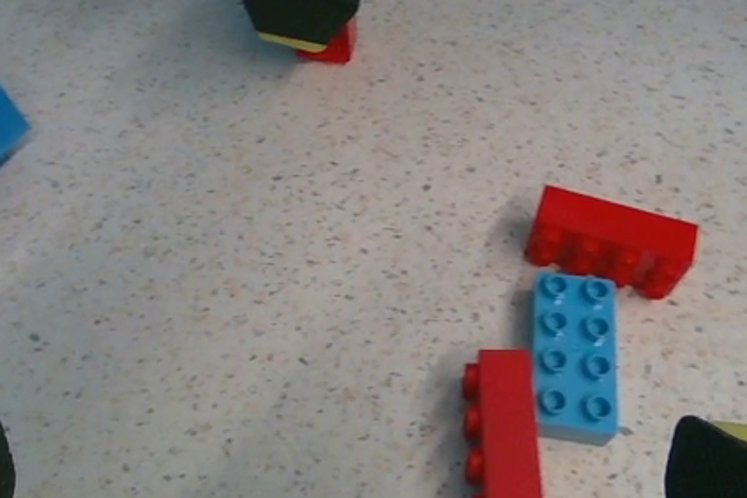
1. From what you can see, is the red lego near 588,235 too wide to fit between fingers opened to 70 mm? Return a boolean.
False
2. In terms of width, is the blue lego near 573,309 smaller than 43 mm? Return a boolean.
True
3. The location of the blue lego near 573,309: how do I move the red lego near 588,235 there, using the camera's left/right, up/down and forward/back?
8 mm to the left, then 30 mm down, then 5 mm back
